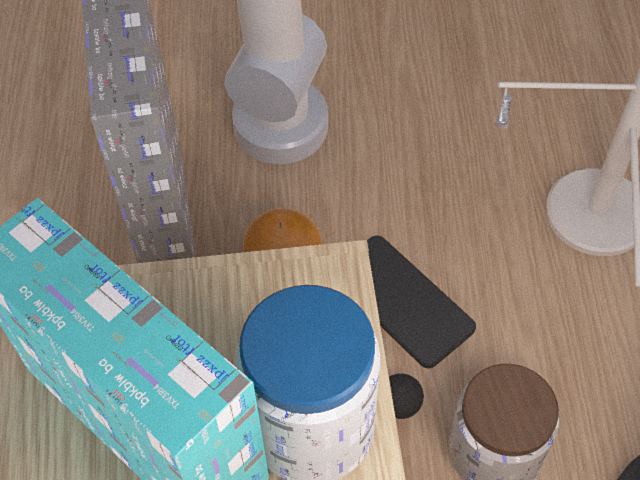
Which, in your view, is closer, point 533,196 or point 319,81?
point 533,196

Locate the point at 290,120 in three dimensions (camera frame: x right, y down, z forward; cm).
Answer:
(-3.2, -13.1, 108.4)

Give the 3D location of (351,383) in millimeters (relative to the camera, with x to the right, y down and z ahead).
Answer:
(19, 84, 581)

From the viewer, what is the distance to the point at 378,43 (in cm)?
121.2

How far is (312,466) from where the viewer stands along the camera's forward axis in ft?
2.127

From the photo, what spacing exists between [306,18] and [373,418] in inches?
20.54

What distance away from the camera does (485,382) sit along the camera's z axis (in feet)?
2.791

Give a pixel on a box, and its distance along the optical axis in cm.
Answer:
(123, 358), 56.3 cm

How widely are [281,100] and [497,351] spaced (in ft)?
1.107

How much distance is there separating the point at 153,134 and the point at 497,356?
0.412 meters

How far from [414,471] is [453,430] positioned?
0.064m

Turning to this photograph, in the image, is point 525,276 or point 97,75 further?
point 525,276

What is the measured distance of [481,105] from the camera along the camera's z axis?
1.156 metres

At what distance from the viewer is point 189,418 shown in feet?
1.781

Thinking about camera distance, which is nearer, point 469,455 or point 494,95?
point 469,455

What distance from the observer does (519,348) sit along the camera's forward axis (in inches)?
38.75

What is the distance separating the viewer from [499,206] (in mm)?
1078

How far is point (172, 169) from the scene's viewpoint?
849 mm

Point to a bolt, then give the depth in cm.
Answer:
[504,111], 88.3 cm
